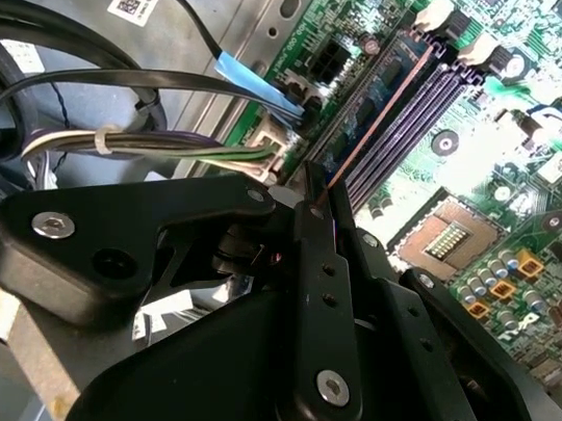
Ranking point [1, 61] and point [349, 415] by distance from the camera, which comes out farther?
Ranking point [1, 61] and point [349, 415] by depth, the farther comes out as point [1, 61].
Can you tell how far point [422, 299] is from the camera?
The camera is separated from point [422, 299] by 106mm.
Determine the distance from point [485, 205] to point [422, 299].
Going straight from point [485, 205] to point [422, 299] covers 109mm.
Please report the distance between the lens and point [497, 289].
The camera is separated from point [497, 289] by 214mm.
